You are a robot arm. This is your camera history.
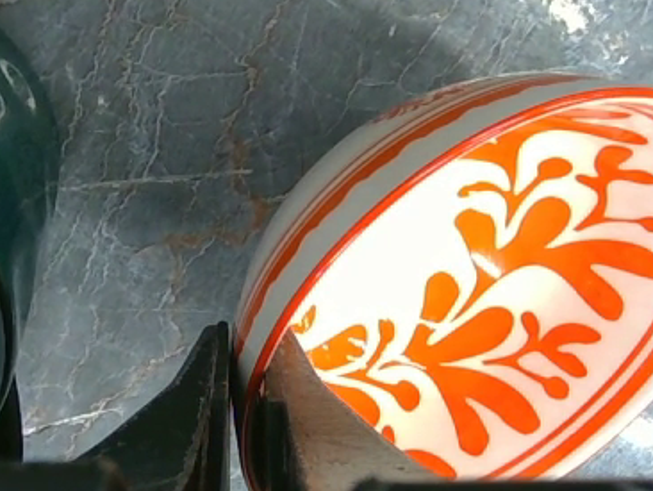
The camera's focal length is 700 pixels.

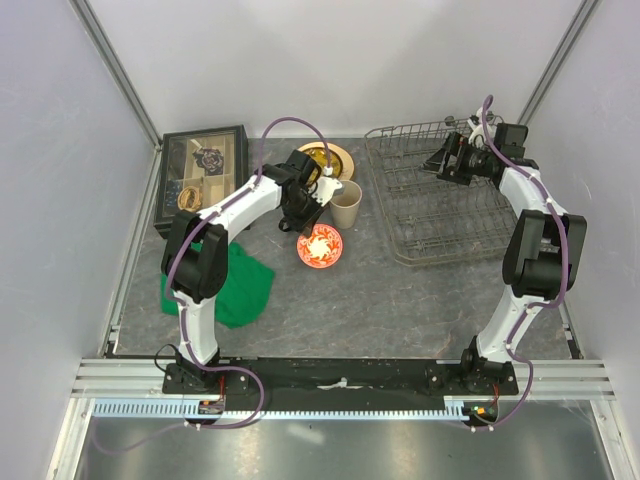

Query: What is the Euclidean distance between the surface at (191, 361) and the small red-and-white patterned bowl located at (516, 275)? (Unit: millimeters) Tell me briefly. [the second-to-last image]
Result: ~100 millimeters
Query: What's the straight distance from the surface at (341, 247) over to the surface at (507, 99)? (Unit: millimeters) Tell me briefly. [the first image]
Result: That's roughly 37 millimeters.
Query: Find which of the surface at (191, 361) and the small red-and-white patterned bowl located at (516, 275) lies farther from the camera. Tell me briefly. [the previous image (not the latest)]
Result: I'd go with the small red-and-white patterned bowl located at (516, 275).
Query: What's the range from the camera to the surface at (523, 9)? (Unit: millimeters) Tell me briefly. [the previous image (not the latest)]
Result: 186 millimeters or so.
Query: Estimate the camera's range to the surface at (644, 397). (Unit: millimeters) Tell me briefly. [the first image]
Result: The camera is 176 millimeters from the surface at (644, 397).
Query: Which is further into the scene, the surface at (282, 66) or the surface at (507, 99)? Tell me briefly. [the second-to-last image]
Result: It's the surface at (282, 66).
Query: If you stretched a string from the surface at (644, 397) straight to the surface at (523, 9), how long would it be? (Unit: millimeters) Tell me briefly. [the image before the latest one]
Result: It's about 101 millimeters.
